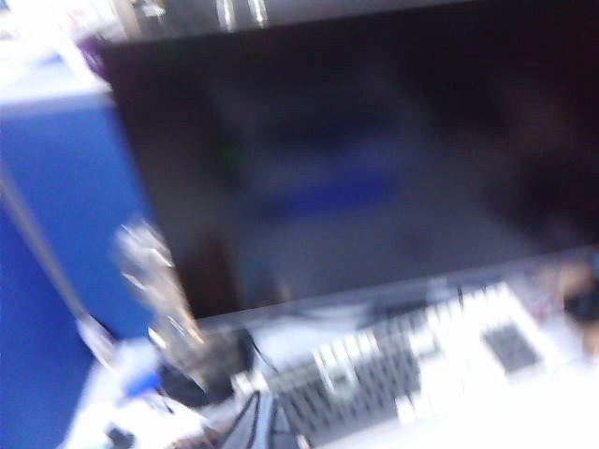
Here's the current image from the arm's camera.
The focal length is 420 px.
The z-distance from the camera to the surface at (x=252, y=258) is 0.437 m.
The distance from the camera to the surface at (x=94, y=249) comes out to 0.600 m.
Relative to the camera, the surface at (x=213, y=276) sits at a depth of 0.439 m.
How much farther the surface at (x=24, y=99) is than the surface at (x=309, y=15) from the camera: 0.155 m.
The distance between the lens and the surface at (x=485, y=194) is 0.453 m.
